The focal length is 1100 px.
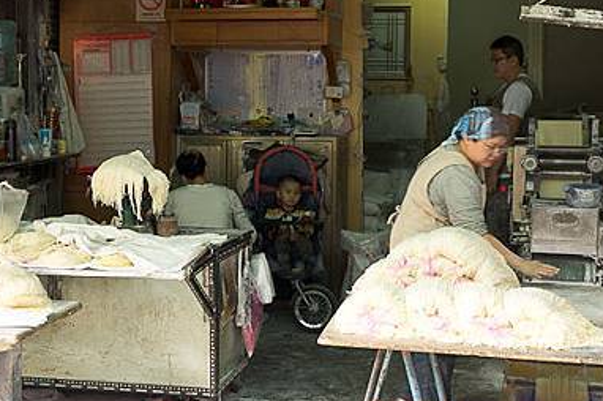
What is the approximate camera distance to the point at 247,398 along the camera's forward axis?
6710 mm

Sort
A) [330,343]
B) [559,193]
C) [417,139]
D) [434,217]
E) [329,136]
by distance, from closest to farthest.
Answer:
[330,343]
[434,217]
[559,193]
[329,136]
[417,139]

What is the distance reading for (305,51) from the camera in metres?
9.65

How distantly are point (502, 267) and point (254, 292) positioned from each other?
231 cm

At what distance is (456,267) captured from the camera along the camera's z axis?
4.90 meters

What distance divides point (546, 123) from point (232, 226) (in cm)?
213

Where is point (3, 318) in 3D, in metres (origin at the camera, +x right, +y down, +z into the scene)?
(-1.39, 0.55, 5.10)

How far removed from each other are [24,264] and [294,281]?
3151 mm

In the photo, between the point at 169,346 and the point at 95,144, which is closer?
the point at 169,346

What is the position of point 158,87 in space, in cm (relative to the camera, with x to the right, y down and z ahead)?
(-125, -98, 954)

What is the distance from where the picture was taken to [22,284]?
529 centimetres

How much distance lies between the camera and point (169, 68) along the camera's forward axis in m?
9.52

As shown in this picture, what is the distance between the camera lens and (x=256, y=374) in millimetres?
7266

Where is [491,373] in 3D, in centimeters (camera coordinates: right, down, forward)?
(129, 117, 753)

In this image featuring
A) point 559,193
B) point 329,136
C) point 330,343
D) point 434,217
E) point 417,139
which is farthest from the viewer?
point 417,139

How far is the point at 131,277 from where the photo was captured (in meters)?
5.77

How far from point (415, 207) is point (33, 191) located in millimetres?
4217

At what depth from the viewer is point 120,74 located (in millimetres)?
9598

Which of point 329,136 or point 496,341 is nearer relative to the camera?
point 496,341

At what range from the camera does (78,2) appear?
31.6 ft

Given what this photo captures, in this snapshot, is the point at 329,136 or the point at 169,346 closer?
the point at 169,346

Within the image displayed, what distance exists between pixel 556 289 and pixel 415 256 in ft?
2.93

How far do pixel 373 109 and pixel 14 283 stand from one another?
7048 mm
